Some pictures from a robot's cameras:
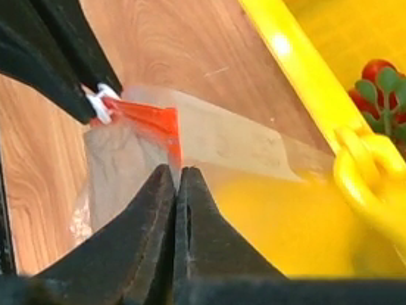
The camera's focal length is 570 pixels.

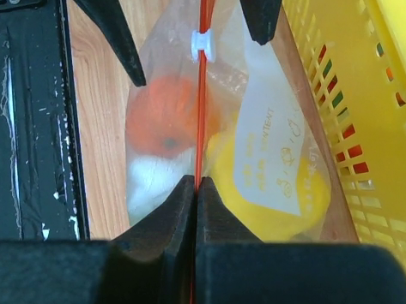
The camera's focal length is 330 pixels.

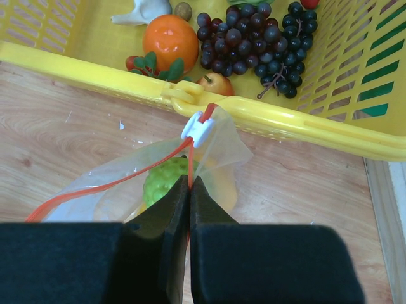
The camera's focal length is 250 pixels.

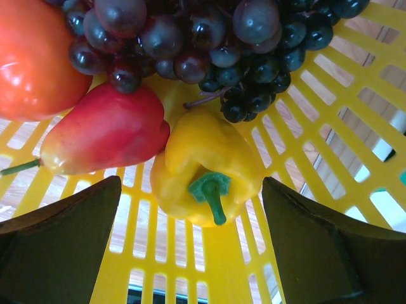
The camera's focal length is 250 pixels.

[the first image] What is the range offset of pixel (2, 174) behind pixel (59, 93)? About 11.6 inches.
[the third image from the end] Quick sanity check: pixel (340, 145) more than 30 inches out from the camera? No.
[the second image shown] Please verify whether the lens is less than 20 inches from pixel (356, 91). Yes.
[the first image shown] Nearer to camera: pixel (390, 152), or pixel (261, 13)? Pixel (390, 152).
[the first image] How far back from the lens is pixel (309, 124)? About 17.6 inches.
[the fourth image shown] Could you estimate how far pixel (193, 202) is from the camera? About 6.0 inches.
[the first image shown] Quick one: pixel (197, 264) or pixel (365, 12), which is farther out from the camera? Pixel (365, 12).
